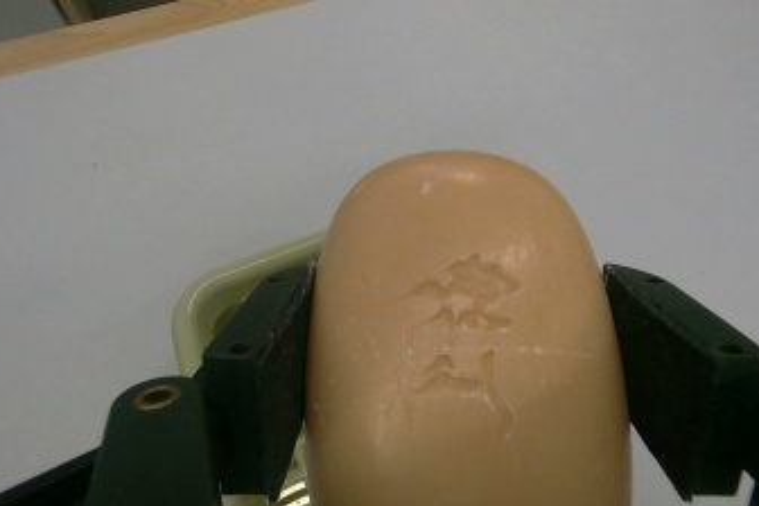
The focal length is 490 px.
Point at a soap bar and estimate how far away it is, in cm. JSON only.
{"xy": [468, 419], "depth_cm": 7.1}
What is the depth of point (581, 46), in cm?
29.3
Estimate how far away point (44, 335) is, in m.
0.197
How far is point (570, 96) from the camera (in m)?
0.271
